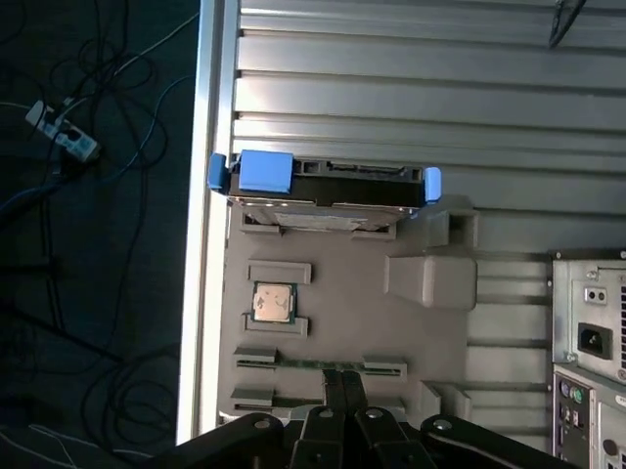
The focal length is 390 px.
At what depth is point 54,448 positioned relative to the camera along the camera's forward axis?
1.153m

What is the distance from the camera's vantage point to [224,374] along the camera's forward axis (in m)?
0.342

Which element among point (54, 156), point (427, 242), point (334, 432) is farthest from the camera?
point (54, 156)

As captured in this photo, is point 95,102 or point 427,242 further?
point 95,102

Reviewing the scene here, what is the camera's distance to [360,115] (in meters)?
0.358

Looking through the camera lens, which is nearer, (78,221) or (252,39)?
(252,39)

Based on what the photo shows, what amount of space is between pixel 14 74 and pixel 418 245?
4.547 feet

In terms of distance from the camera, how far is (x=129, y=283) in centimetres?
115.6

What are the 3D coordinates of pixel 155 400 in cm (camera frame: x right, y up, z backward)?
(-47.4, -48.3, -115.3)

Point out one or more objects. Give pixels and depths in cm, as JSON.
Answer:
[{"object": "ribbed table", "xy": [410, 88], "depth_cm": 36.0}, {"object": "small processor chip", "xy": [272, 303], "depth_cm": 33.4}, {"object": "grey fixture plate", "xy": [441, 331], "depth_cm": 34.6}, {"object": "disk", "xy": [322, 190], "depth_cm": 20.0}]

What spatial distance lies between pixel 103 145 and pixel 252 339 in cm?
107.8

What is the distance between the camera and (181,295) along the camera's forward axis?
1160 mm

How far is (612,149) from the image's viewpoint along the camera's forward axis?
360mm

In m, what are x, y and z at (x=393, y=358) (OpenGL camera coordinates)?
(0.070, -0.103, -0.336)

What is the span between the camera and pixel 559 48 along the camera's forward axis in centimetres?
36.3

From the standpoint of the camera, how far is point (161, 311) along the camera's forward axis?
3.795 feet

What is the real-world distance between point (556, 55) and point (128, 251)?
113.8 centimetres

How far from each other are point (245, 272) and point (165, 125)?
3.293 ft
